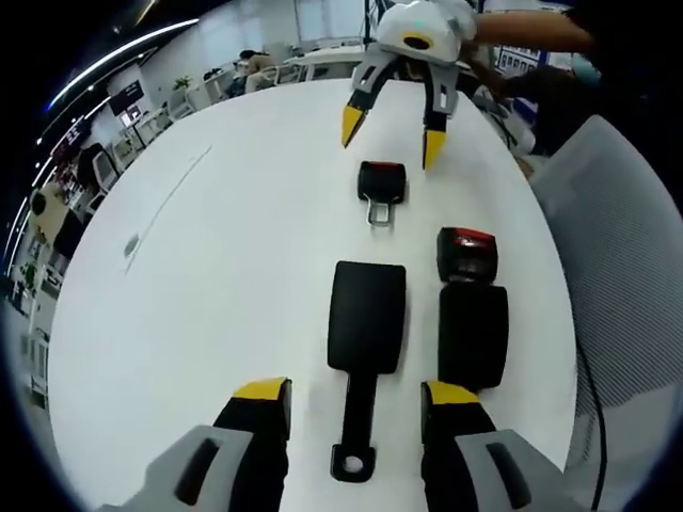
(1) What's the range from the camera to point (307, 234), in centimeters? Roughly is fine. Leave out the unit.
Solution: 21
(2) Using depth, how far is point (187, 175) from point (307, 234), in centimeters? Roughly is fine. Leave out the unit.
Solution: 28
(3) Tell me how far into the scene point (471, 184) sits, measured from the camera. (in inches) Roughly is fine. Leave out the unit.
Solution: 9
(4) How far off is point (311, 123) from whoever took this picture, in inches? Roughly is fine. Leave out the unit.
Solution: 13
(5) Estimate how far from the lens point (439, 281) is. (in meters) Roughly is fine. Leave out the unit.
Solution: 0.18
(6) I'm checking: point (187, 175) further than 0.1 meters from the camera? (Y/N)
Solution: Y
